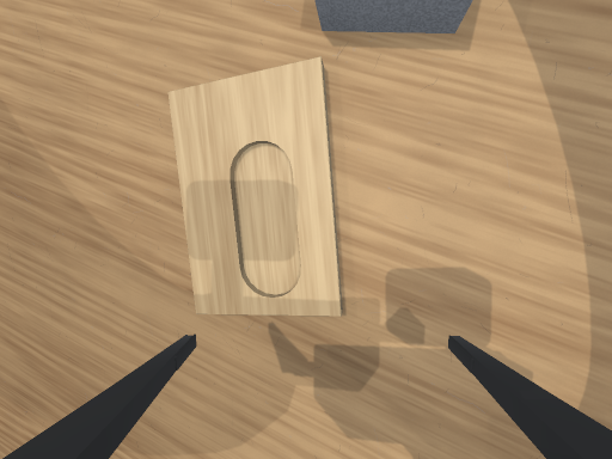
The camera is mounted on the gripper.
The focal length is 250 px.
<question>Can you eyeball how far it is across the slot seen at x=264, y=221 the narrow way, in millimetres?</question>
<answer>41</answer>
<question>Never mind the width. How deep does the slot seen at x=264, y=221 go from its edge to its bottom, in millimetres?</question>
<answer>5</answer>
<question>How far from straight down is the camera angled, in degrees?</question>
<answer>14</answer>
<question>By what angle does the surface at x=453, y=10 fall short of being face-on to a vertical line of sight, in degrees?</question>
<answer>90</answer>
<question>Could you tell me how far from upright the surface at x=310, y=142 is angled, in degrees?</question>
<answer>90</answer>
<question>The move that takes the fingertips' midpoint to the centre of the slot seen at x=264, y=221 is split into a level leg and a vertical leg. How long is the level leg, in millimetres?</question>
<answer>64</answer>
